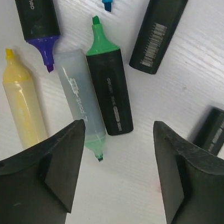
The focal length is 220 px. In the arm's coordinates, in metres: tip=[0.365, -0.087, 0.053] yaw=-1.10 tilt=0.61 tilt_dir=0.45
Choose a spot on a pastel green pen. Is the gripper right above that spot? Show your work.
Pastel green pen: pixel (80, 100)
Spot straight below the gripper: (119, 110)
Offset right in the image ≈ -0.032 m
Offset up in the image ≈ 0.010 m
Image right, in the arm's axes = (cos(yaw), sin(yaw)) = (cos(-1.10), sin(-1.10)) = (0.454, -0.891)
Image up, in the arm's axes = (-sin(yaw), cos(yaw)) = (0.891, 0.454)
Move = offset right × image right + offset up × image up = -0.032 × (0.454, -0.891) + 0.010 × (0.891, 0.454) = (-0.006, 0.033) m
New position = tip + move = (0.365, -0.087) + (-0.006, 0.033) = (0.359, -0.054) m
Length of the move = √((-0.006)² + 0.033²) = 0.034 m
Lined up (within 0.02 m)? 0.034 ≥ 0.02, so no
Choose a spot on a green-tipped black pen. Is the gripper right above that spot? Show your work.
Green-tipped black pen: pixel (109, 84)
Spot straight below the gripper: (119, 110)
Offset right in the image ≈ -0.008 m
Offset up in the image ≈ 0.022 m
Image right, in the arm's axes = (cos(yaw), sin(yaw)) = (cos(-1.10), sin(-1.10)) = (0.454, -0.891)
Image up, in the arm's axes = (-sin(yaw), cos(yaw)) = (0.891, 0.454)
Move = offset right × image right + offset up × image up = -0.008 × (0.454, -0.891) + 0.022 × (0.891, 0.454) = (0.016, 0.017) m
New position = tip + move = (0.365, -0.087) + (0.016, 0.017) = (0.381, -0.070) m
Length of the move = √(0.016² + 0.017²) = 0.023 m
Lined up (within 0.02 m)? 0.023 ≥ 0.02, so no
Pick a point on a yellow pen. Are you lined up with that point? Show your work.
Yellow pen: pixel (23, 100)
Spot straight below the gripper: (119, 110)
Offset right in the image ≈ -0.080 m
Offset up in the image ≈ 0.009 m
Image right, in the arm's axes = (cos(yaw), sin(yaw)) = (cos(-1.10), sin(-1.10)) = (0.454, -0.891)
Image up, in the arm's axes = (-sin(yaw), cos(yaw)) = (0.891, 0.454)
Move = offset right × image right + offset up × image up = -0.080 × (0.454, -0.891) + 0.009 × (0.891, 0.454) = (-0.028, 0.075) m
New position = tip + move = (0.365, -0.087) + (-0.028, 0.075) = (0.337, -0.012) m
Length of the move = √((-0.028)² + 0.075²) = 0.080 m
Lined up (within 0.02 m)? 0.080 ≥ 0.02, so no
